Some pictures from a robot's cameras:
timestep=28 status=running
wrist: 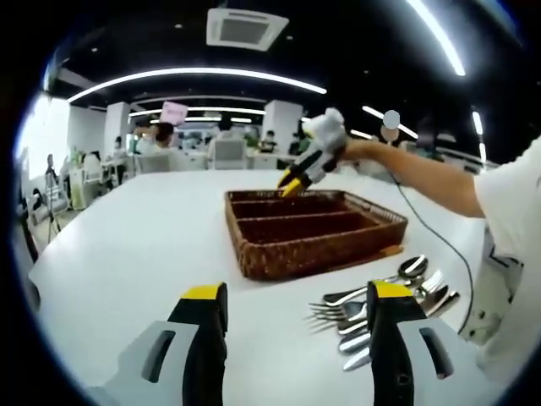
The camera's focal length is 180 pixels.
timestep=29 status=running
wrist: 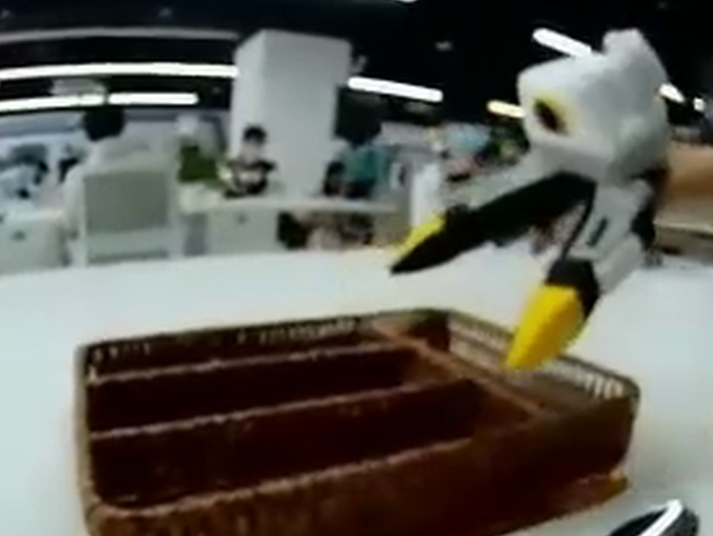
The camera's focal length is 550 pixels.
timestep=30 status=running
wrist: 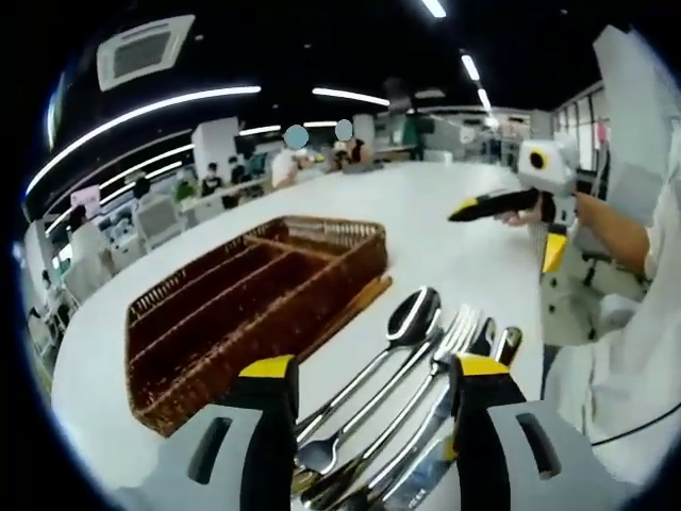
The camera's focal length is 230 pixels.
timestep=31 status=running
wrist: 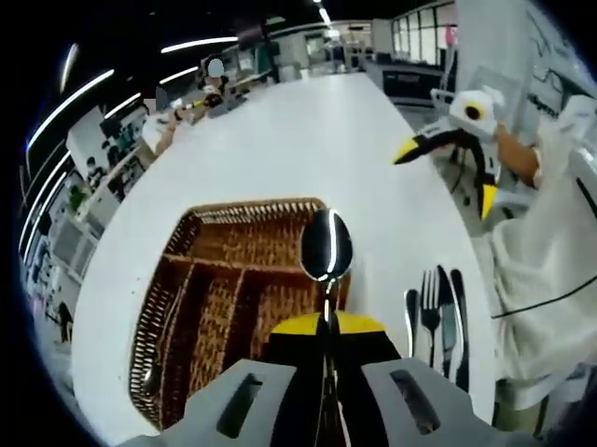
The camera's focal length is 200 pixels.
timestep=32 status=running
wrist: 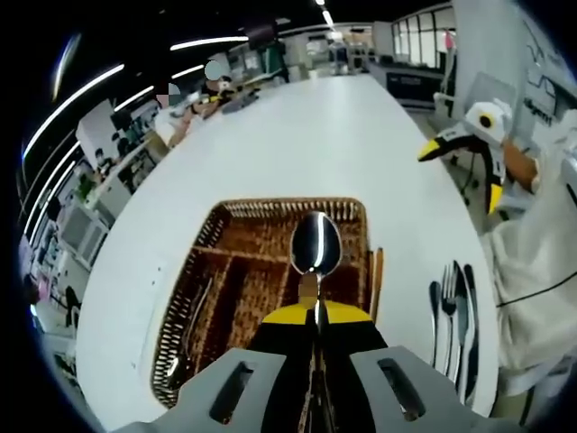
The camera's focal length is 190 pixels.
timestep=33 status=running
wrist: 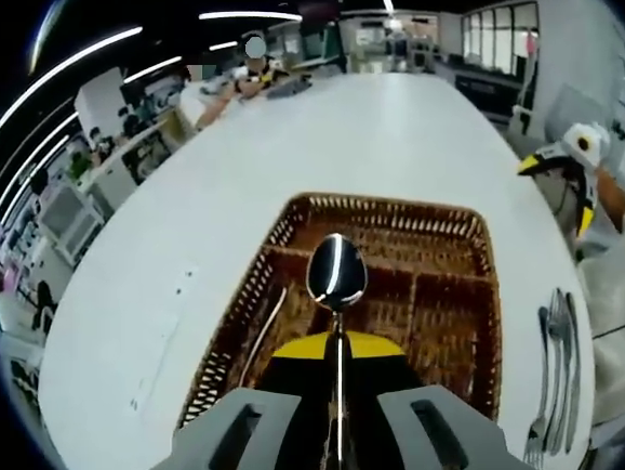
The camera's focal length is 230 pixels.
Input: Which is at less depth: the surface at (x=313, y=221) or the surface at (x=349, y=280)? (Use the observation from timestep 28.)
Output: The surface at (x=349, y=280)
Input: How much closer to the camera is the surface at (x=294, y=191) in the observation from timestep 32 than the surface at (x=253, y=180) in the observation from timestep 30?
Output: 255.0 cm
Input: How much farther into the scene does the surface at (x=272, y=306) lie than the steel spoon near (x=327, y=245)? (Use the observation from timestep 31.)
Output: 5.2 cm
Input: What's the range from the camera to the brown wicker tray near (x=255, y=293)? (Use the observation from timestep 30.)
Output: 23.9 cm
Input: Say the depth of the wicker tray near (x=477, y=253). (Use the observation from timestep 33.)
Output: 21.7 cm
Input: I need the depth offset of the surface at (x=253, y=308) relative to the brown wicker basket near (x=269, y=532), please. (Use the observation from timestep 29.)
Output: 50.9 cm
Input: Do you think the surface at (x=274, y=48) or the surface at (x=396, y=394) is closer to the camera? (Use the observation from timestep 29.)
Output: The surface at (x=396, y=394)
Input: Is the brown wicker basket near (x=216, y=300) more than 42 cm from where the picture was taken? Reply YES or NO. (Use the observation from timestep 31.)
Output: NO
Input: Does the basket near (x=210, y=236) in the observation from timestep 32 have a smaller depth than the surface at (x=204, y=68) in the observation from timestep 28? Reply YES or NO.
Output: YES
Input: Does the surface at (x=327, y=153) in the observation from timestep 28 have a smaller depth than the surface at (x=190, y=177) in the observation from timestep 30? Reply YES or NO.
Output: YES
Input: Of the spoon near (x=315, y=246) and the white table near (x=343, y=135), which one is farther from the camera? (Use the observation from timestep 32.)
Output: The white table
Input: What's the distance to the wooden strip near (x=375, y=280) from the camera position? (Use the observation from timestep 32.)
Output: 22.3 cm
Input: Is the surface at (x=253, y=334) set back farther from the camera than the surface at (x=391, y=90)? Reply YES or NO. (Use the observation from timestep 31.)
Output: NO
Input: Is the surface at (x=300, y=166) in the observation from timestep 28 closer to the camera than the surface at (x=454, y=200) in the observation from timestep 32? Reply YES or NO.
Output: NO
